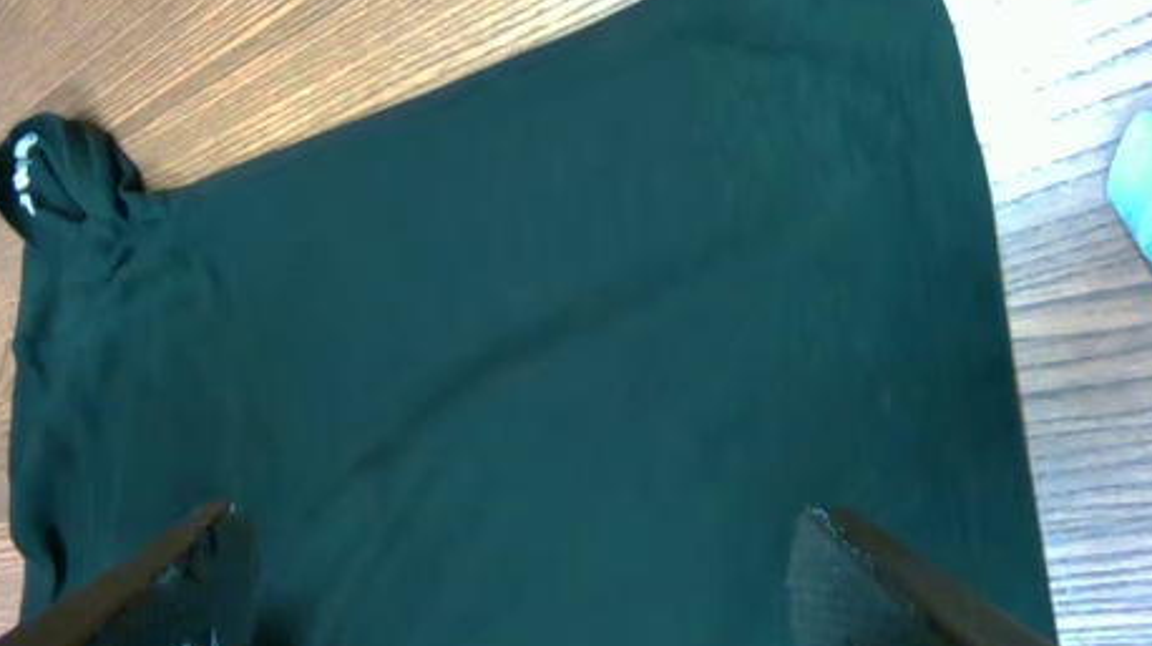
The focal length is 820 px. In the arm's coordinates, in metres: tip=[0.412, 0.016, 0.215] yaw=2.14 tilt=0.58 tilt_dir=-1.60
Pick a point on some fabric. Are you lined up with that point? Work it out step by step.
Fabric: at (569, 323)
Going straight down, the gripper lands at: (820, 284)
Error right in the picture ≈ -0.099 m
Error up in the picture ≈ -0.025 m
Picture right, in the arm's axes = (cos(yaw), sin(yaw)) = (cos(2.14), sin(2.14)) = (-0.539, 0.842)
Picture up, in the arm's axes = (-sin(yaw), cos(yaw)) = (-0.842, -0.539)
Move = error right × picture right + error up × picture up = -0.099 × (-0.539, 0.842) + (-0.025) × (-0.842, -0.539) = (0.074, -0.070) m
Goal = tip + move = (0.412, 0.016) + (0.074, -0.070) = (0.486, -0.054) m
Length of the move = √(0.074² + (-0.070)²) = 0.102 m
Lined up (within 0.02 m)? 0.102 ≥ 0.02, so no
